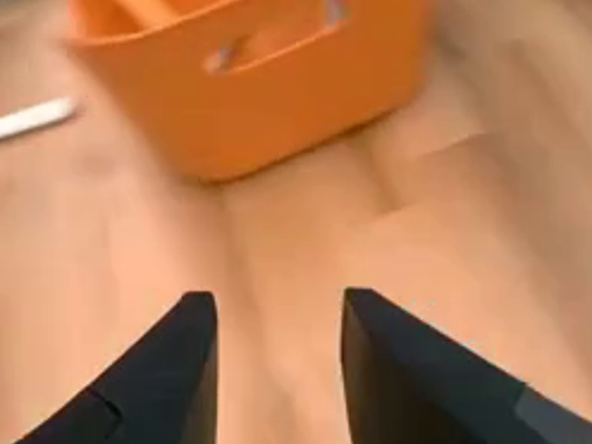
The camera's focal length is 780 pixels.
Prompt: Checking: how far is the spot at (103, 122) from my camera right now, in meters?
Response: About 0.461 meters

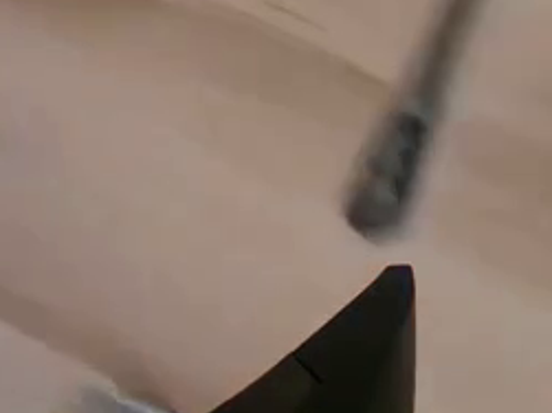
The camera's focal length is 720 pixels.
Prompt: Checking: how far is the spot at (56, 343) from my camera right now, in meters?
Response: About 0.296 meters

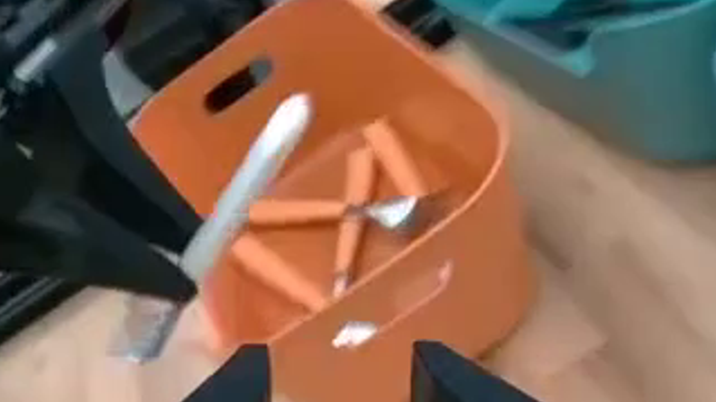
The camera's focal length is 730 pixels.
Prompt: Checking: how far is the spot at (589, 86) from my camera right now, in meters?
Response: About 0.412 meters

